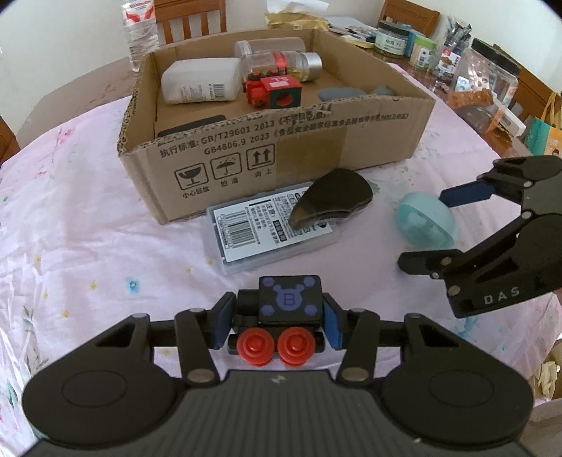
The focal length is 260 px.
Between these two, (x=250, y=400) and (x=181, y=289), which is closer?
(x=250, y=400)

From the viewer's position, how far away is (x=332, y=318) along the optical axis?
4.52 inches

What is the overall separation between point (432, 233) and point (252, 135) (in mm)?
149

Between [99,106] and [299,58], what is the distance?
0.299 meters

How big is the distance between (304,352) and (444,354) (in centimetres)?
6.8

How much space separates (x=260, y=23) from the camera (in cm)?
97.2

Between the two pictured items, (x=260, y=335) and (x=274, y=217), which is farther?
(x=274, y=217)

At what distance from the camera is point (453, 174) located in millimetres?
238

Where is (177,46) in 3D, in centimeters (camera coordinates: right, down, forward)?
(-13.2, -25.1, 25.9)

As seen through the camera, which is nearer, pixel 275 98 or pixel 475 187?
pixel 475 187

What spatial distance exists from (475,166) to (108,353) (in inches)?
14.84

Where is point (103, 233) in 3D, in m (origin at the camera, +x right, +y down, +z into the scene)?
(-0.146, -0.002, 0.185)

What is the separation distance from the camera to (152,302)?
16.0 cm

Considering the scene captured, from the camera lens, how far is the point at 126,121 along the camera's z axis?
0.145 metres

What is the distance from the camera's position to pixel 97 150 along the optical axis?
0.791ft

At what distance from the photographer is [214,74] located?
235mm

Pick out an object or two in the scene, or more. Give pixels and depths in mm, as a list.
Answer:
- open cardboard box (278, 148): 169 mm
- black toy train car (288, 306): 131 mm
- red toy train (272, 93): 227 mm
- barcode label (267, 230): 181 mm

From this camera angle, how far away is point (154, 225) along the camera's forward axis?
7.53 inches
